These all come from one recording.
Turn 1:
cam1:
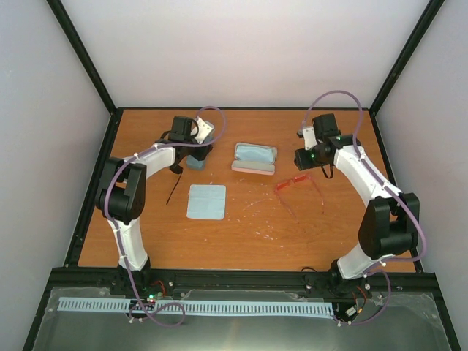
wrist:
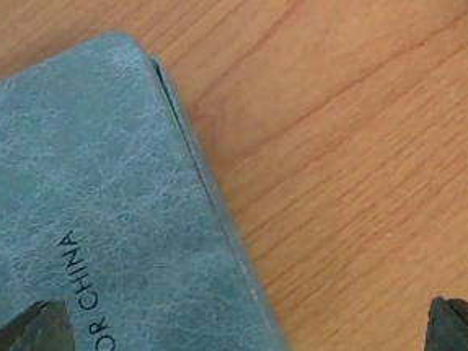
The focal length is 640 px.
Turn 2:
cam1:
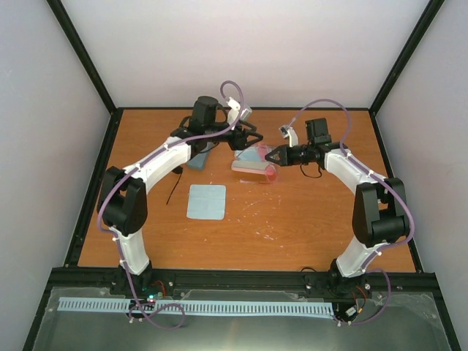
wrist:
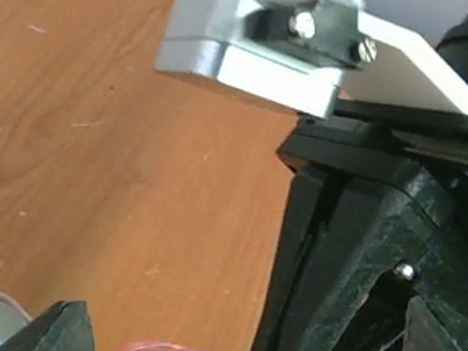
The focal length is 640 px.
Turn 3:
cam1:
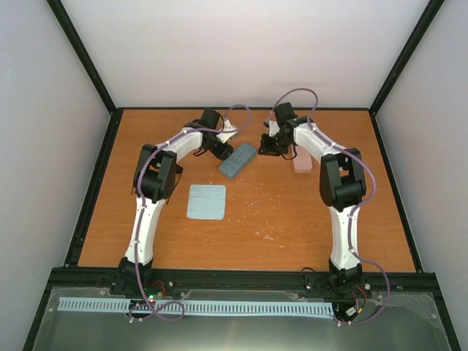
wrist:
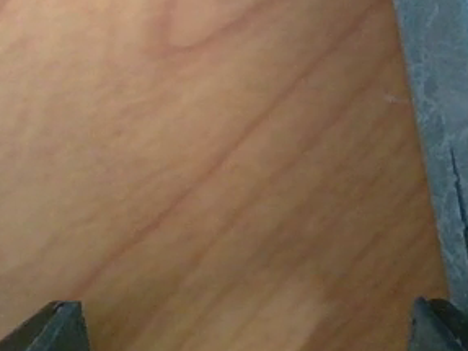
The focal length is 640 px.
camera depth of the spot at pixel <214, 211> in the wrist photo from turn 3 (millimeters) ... 102
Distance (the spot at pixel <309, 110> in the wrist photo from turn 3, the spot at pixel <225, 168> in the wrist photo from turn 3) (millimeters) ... 16
